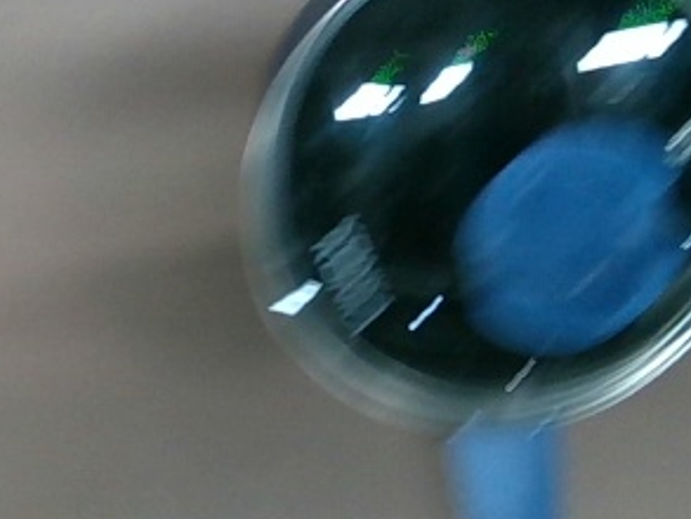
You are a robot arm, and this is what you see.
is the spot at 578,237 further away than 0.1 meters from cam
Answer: yes
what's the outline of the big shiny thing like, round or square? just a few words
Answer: round
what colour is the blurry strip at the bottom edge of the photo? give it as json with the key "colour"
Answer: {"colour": "blue"}
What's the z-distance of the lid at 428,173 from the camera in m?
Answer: 0.282 meters
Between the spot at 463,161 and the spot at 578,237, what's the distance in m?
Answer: 0.039 meters
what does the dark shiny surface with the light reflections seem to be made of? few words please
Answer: looks like glass
